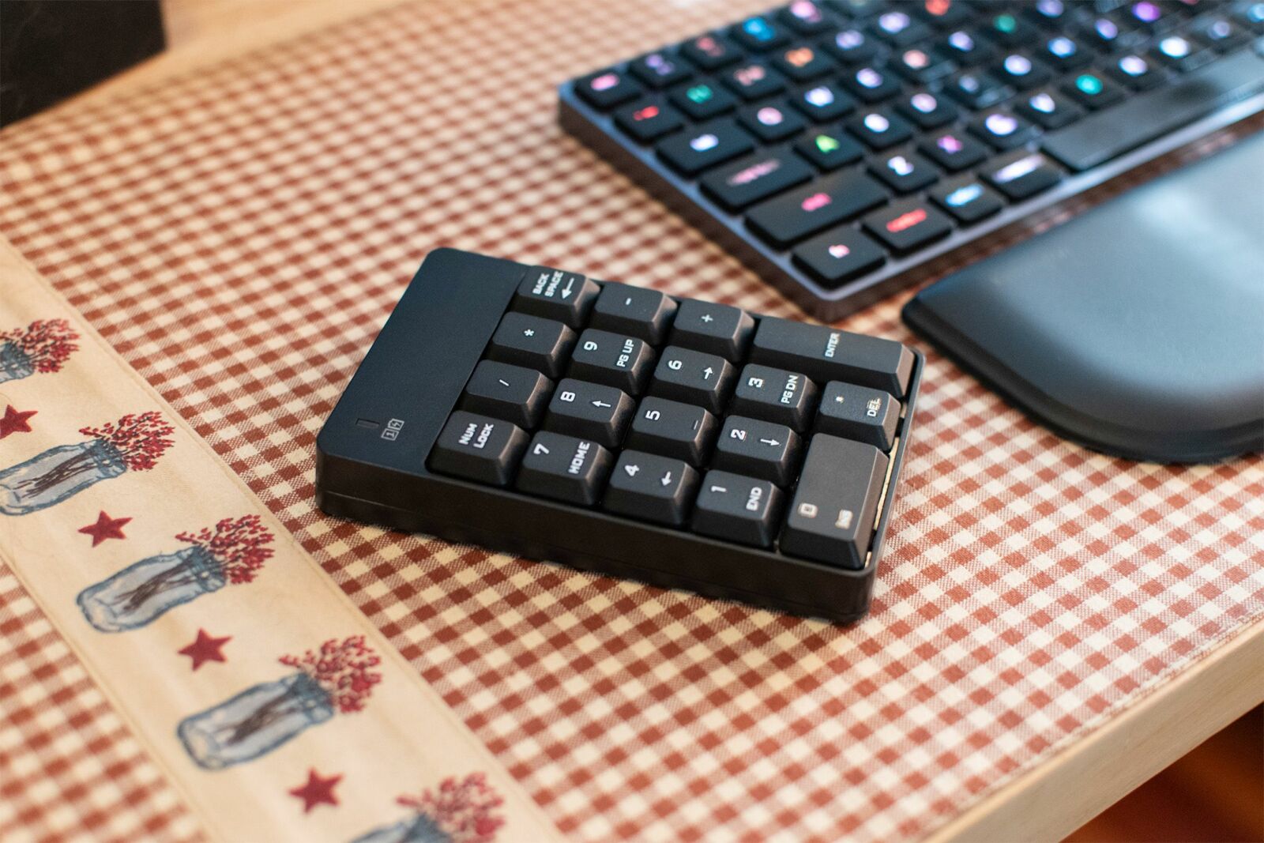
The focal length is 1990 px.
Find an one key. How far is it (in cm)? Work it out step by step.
Pixel: (833, 354)
Opposite edges: (755, 337), (912, 372)
Size in pixels = sqrt((912 - 755)^2 + (372 - 337)^2) = 161 px
Real size: about 3.5 cm
Distance = focal length * real size / size in pixels = 1990 * 3.5 / 161 = 43.3 cm
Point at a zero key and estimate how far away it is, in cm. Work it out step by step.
Pixel: (836, 502)
Opposite edges: (819, 562), (852, 442)
Size in pixels = sqrt((852 - 819)^2 + (562 - 442)^2) = 124 px
Real size: about 2.5 cm
Distance = focal length * real size / size in pixels = 1990 * 2.5 / 124 = 40.1 cm
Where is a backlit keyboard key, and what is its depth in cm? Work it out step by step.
Pixel: (814, 208)
Opposite edges: (752, 229), (878, 186)
Size in pixels = sqrt((878 - 752)^2 + (229 - 186)^2) = 133 px
Real size: about 3.3 cm
Distance = focal length * real size / size in pixels = 1990 * 3.3 / 133 = 49.4 cm
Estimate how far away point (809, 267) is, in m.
0.478
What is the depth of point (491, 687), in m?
0.393
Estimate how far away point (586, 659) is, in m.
0.399
